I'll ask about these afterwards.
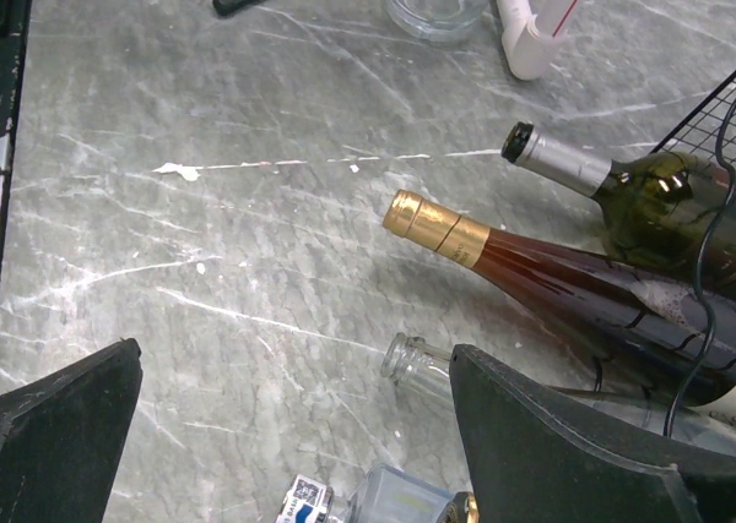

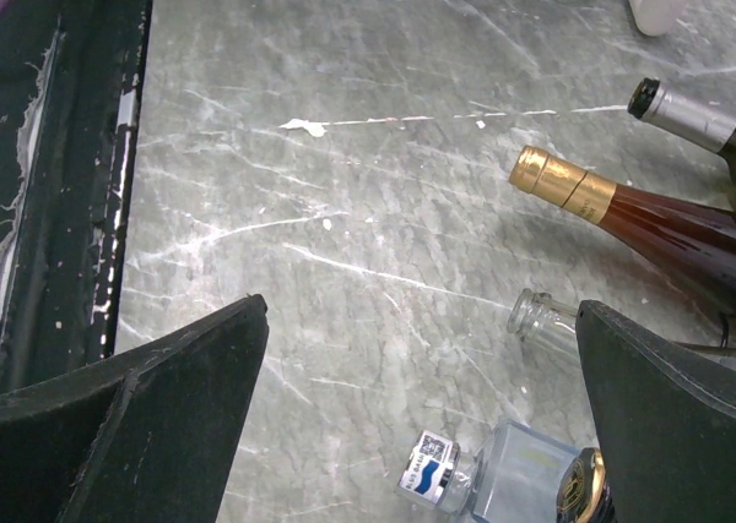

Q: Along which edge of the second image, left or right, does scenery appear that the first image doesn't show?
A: Left
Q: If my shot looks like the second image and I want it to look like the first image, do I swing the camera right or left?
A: Right
